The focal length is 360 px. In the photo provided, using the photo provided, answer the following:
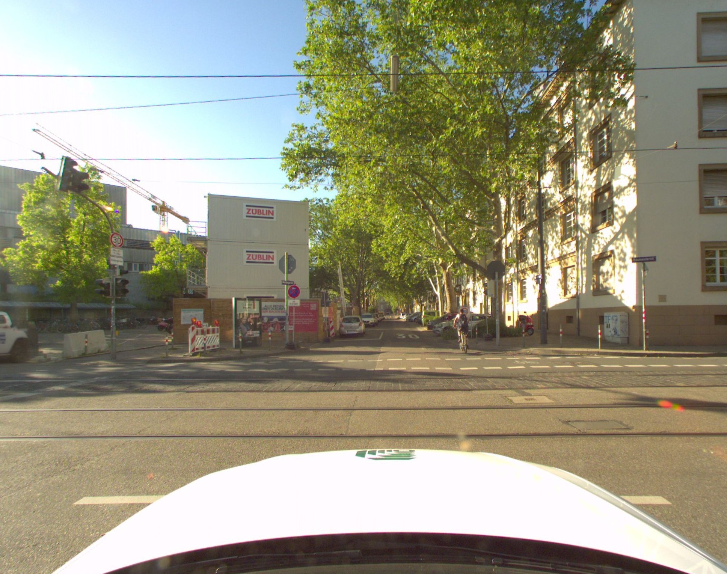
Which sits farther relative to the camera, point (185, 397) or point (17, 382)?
point (17, 382)

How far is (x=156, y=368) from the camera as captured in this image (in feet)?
38.6

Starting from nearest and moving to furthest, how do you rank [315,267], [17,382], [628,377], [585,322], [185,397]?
[185,397] < [628,377] < [17,382] < [585,322] < [315,267]

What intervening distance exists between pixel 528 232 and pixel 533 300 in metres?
5.00

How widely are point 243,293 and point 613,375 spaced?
19.7 m

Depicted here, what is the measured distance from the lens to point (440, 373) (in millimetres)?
9529

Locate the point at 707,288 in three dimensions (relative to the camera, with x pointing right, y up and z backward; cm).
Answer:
(1414, -8, -1433)

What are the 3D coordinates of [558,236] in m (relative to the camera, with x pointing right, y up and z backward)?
(11.98, 3.02, -22.01)

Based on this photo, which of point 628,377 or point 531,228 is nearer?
point 628,377

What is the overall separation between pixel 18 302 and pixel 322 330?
41.1 metres

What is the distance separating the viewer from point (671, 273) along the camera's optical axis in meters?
14.6

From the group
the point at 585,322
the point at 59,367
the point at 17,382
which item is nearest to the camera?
the point at 17,382

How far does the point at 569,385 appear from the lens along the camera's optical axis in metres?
7.52

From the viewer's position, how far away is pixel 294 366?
457 inches

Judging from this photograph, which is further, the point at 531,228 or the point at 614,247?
the point at 531,228

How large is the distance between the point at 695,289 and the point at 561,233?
8.06m

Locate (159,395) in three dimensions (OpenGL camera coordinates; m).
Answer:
(-4.18, -2.21, -7.56)

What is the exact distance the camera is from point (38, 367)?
43.9ft

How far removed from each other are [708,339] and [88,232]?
46.5m

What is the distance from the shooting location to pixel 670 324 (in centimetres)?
1439

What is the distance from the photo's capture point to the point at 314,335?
21454 mm

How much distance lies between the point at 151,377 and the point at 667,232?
19471 mm

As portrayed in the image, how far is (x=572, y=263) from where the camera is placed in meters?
20.3
